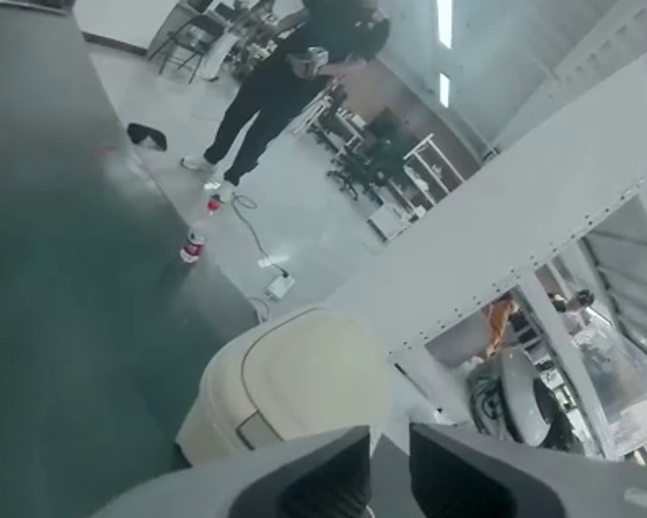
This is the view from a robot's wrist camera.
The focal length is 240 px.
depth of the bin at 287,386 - 254 millimeters
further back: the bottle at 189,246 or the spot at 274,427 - the bottle at 189,246
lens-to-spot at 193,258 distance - 772 millimeters
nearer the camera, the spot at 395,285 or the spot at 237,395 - the spot at 237,395
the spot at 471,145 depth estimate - 4411 millimeters
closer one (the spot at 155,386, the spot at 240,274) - the spot at 155,386
